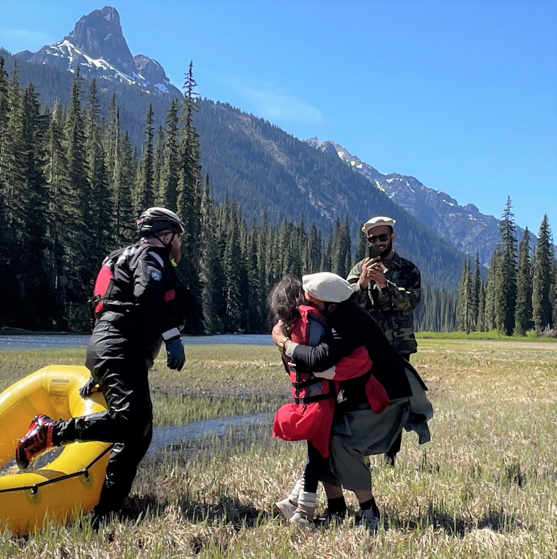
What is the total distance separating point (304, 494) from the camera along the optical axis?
472 cm

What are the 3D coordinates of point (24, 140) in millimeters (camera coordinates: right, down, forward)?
(-19869, -10800, 48750)

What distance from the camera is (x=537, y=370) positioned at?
2138cm

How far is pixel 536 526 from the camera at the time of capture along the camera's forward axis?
14.9ft

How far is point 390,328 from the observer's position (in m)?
6.41

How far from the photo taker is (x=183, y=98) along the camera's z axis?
210ft

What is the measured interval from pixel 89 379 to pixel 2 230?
43.8 m

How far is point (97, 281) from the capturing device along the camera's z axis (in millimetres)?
5223

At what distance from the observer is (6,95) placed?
5403 centimetres

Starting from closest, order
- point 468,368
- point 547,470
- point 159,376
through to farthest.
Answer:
1. point 547,470
2. point 159,376
3. point 468,368

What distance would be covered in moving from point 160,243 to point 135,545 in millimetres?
2381

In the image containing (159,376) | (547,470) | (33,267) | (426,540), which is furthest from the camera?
(33,267)

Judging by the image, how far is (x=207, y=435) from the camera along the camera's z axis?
9.47 meters

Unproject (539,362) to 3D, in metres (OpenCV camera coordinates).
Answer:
(10.59, 3.35, 25.36)

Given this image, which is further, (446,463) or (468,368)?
(468,368)

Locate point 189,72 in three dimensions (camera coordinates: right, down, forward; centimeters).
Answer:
(-955, -2221, 6694)

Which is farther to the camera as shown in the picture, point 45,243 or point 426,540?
point 45,243

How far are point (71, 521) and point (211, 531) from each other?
1.08 meters

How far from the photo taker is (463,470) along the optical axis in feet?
21.7

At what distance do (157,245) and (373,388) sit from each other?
212cm

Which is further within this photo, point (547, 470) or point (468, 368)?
point (468, 368)

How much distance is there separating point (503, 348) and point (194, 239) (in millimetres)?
34013

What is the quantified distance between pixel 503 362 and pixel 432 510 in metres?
21.0
